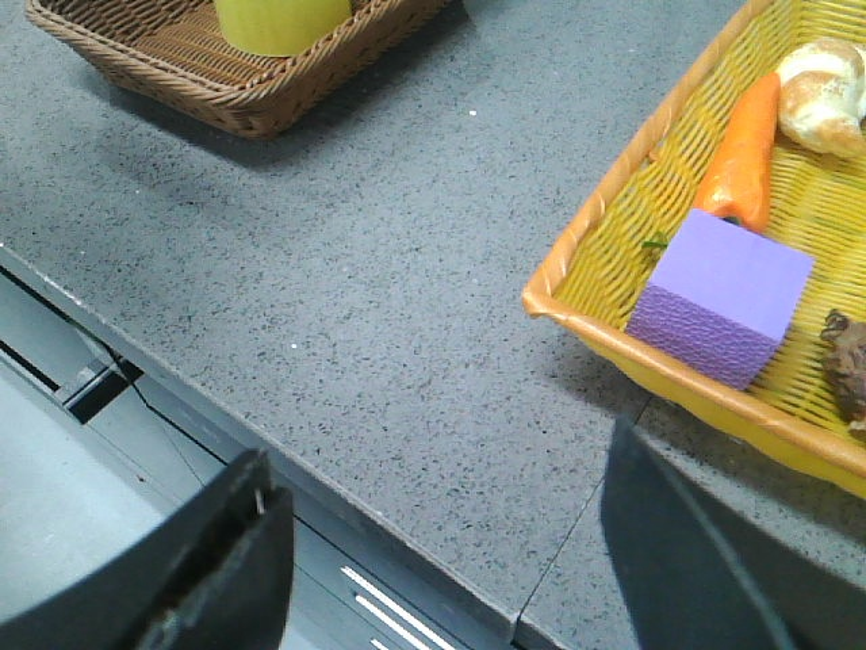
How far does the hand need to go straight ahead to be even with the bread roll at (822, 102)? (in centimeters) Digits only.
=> 33.8
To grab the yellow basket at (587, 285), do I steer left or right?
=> right
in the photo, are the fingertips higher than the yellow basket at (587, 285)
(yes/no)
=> no
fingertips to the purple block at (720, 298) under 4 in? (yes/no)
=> no
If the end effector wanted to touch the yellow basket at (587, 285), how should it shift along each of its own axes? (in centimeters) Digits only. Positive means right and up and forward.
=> 7.5, -3.4, 21.8
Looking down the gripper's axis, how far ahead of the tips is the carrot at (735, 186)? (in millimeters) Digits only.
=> 283
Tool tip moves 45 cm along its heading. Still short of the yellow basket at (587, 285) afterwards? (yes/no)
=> no
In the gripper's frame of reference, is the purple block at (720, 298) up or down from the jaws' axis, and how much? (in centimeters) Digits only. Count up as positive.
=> -2.8
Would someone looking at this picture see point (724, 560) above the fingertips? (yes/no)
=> no
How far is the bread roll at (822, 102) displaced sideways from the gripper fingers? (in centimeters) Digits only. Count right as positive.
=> 23.8
